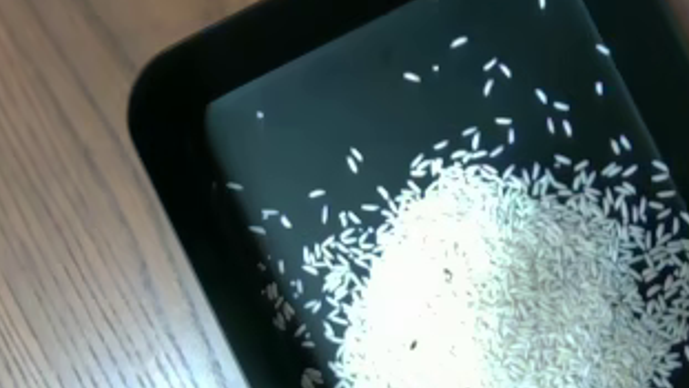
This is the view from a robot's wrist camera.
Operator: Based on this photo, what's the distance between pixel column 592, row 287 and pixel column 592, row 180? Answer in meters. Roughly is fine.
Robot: 0.04
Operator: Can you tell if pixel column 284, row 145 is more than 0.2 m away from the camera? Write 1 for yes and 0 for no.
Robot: 1
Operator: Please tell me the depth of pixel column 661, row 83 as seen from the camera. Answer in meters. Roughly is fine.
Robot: 0.27
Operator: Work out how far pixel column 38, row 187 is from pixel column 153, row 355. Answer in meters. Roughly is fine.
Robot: 0.08
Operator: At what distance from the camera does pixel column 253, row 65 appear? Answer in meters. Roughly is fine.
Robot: 0.29
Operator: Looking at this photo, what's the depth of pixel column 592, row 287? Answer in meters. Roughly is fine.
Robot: 0.27
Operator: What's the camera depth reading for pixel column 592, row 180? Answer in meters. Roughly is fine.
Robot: 0.28
